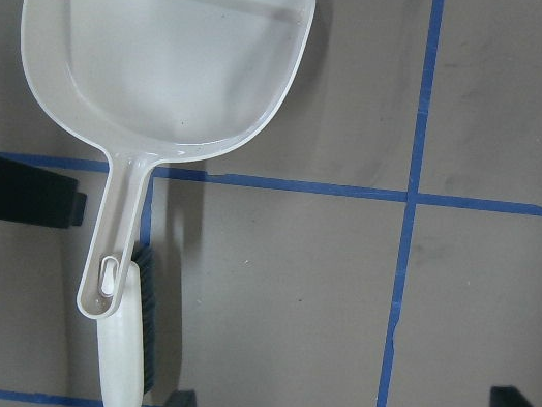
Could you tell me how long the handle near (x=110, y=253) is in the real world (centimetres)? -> 13.0
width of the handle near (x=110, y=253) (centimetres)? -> 2.9
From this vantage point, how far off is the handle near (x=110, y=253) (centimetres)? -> 37.2
